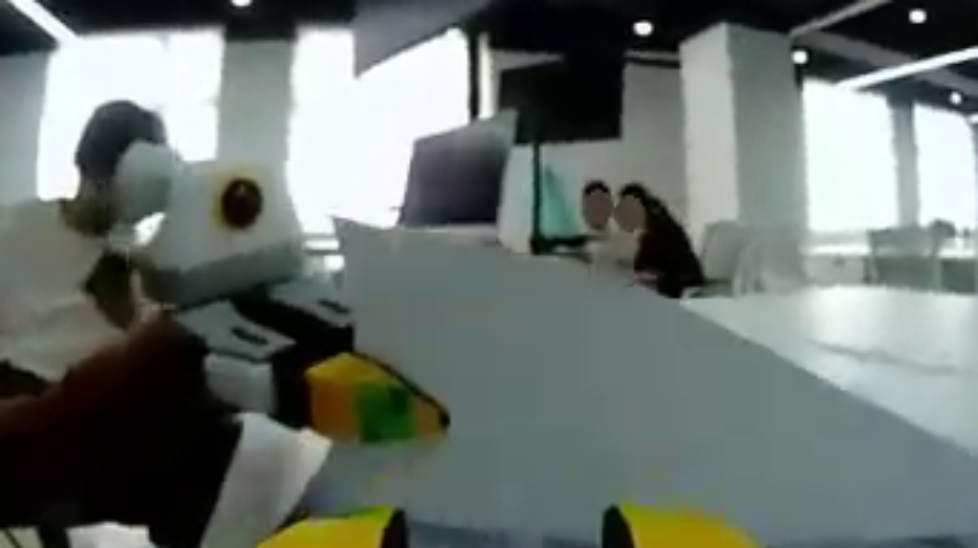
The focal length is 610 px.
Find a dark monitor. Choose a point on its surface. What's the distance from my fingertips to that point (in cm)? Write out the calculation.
Where the fingertips would meet: pixel (555, 477), depth ~ 12.8 cm
Dark monitor: pixel (569, 98), depth ~ 225.7 cm
Ahead = object depth - fingertip depth = 225.7 - 12.8 = 212.9 cm
Right of the fingertips ~ 23.1 cm
Down from the fingertips ~ -54.8 cm
Straight-line distance = sqrt(ahead**2 + right**2 + down**2) = sqrt(212.9**2 + 23.1**2 + (-54.8)**2) = 221.0 cm
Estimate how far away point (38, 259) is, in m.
1.020
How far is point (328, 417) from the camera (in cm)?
19.2
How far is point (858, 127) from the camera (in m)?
5.038
